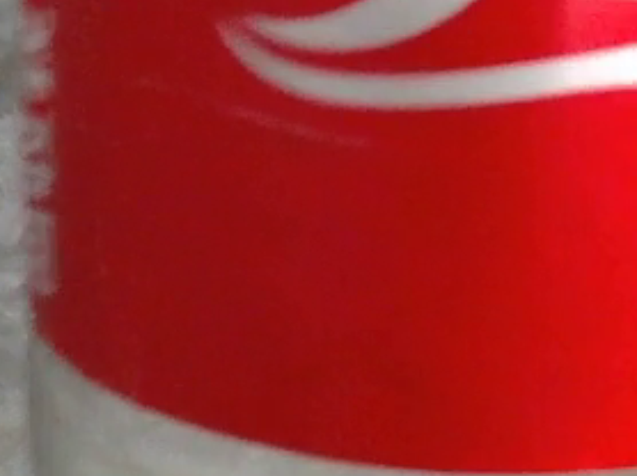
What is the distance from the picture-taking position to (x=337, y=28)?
52 mm

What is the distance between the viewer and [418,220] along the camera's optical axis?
0.175 ft

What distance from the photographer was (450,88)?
51mm

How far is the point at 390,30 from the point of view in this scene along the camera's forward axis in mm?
51

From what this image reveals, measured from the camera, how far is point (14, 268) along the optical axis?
332mm

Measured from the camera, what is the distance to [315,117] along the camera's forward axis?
0.053 m

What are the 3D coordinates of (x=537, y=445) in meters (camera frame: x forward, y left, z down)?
(0.057, -0.014, 0.013)

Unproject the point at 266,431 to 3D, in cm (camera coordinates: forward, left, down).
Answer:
(5.8, 0.3, 1.2)

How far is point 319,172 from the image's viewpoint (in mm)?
54

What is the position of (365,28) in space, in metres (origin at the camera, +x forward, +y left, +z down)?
(0.051, -0.003, -0.012)

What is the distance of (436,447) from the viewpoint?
0.056 m

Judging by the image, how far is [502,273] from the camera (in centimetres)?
5.4
